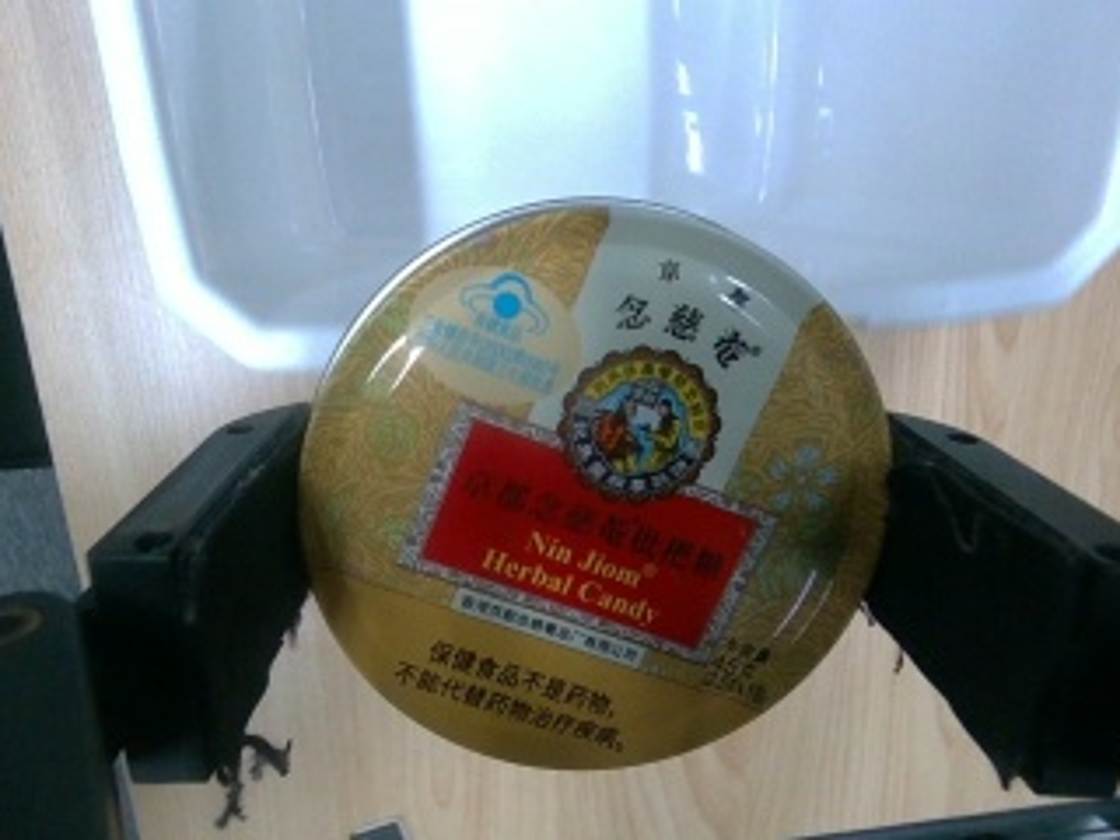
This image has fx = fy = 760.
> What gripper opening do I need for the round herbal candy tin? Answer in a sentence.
The breadth of the round herbal candy tin is about 6.6 cm.
